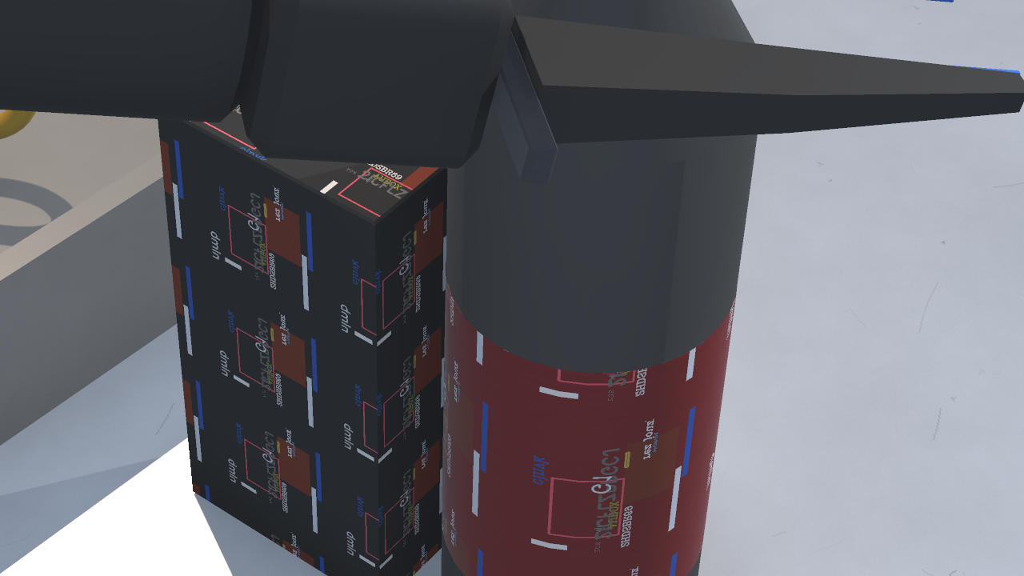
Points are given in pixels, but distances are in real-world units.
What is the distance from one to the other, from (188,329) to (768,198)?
0.289 metres

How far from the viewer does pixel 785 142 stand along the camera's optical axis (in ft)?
3.260

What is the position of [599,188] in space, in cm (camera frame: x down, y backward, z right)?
(-2.7, -62.5, 2.3)

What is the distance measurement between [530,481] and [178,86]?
11.01 inches

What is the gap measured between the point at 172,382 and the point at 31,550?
0.092 metres

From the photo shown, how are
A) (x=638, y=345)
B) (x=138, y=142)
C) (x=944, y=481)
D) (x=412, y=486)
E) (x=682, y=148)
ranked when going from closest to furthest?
(x=682, y=148) → (x=638, y=345) → (x=412, y=486) → (x=944, y=481) → (x=138, y=142)

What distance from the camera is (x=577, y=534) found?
0.722 meters

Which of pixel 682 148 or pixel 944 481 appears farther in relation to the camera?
pixel 944 481

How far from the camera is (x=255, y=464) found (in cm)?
80.2

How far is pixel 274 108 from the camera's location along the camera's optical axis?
455mm

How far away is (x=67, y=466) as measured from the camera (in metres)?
0.848

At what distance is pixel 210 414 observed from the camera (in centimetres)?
80.2

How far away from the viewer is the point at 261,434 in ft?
2.585

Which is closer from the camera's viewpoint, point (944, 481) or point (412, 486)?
point (412, 486)

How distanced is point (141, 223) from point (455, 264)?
0.688ft

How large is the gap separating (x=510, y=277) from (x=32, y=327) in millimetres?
246

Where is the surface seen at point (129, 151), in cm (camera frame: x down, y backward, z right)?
(-5.7, -97.1, -15.9)

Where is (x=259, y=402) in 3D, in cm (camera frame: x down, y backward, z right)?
(3.8, -77.7, -8.4)

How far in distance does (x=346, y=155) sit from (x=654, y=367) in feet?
0.751

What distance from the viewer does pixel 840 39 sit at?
41.21 inches

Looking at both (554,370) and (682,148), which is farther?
(554,370)

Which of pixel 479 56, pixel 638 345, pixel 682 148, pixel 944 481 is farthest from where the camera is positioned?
pixel 944 481

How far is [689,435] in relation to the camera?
71.0cm
